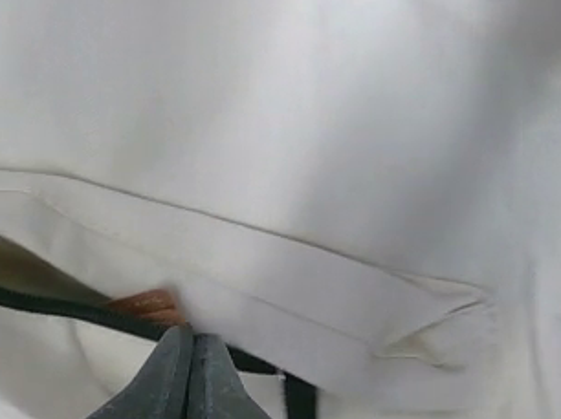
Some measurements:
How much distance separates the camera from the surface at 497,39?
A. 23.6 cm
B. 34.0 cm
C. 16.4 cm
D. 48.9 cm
A. 23.6 cm
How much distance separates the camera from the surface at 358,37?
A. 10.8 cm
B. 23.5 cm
B. 23.5 cm
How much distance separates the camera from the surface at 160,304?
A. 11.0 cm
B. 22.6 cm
B. 22.6 cm
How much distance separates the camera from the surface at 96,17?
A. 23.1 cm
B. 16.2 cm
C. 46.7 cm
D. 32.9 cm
A. 23.1 cm
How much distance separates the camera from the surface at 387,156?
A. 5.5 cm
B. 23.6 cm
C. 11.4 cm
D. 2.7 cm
B. 23.6 cm
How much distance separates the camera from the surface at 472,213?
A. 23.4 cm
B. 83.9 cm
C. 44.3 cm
A. 23.4 cm
